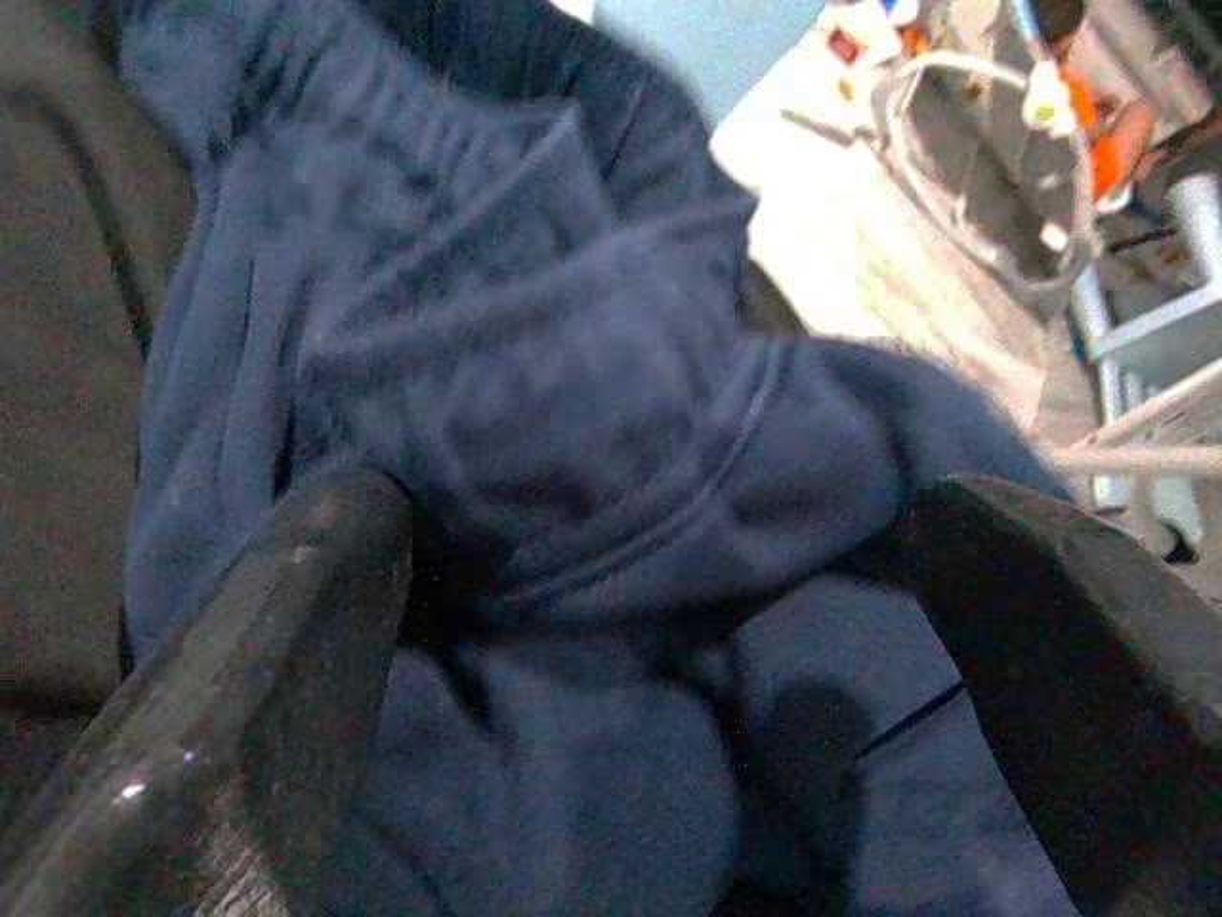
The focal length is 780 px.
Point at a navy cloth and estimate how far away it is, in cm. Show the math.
Pixel: (455, 281)
Opposite edges: (142, 458), (1033, 458)
Size in the image = 1033 - 142 = 891 px
Physical size: about 12.8 cm
Distance from the camera = focal length * physical size / size in the image = 780 * 12.8 / 891 = 11.2 cm
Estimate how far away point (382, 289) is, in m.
0.106
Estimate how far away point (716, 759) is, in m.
0.116
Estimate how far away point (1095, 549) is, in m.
0.074
